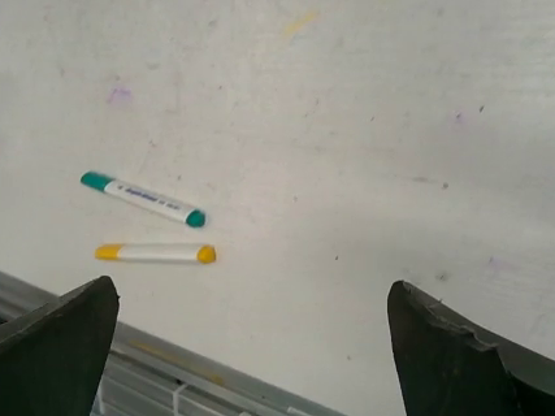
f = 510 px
[INFO] farther from lens, the slotted aluminium rail at (x=246, y=411) or pixel (x=506, y=29): the slotted aluminium rail at (x=246, y=411)
[INFO] spatial distance the slotted aluminium rail at (x=246, y=411) to pixel (x=536, y=8): 12 in
[INFO] pixel (x=536, y=8) distance from lens: 9 in
[INFO] foreground pick, pixel (x=395, y=313) vs pixel (x=338, y=373): pixel (x=395, y=313)
[INFO] camera-to-pixel (x=206, y=191) distance: 14 in
[INFO] pixel (x=220, y=250) depth from viewpoint: 14 in
[INFO] pixel (x=232, y=126) depth (from camera): 13 in
